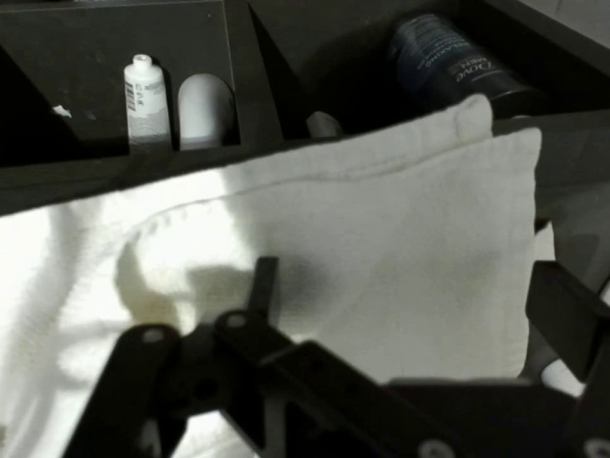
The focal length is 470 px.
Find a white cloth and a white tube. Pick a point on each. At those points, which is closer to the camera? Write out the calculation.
White cloth: at (387, 212), depth ≈ 15.5 cm
White tube: at (145, 88), depth ≈ 38.6 cm
Comparison: 15.5 < 38.6
Closer: white cloth
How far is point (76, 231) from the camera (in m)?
0.143
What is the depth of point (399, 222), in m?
0.158
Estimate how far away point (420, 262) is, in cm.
16.6
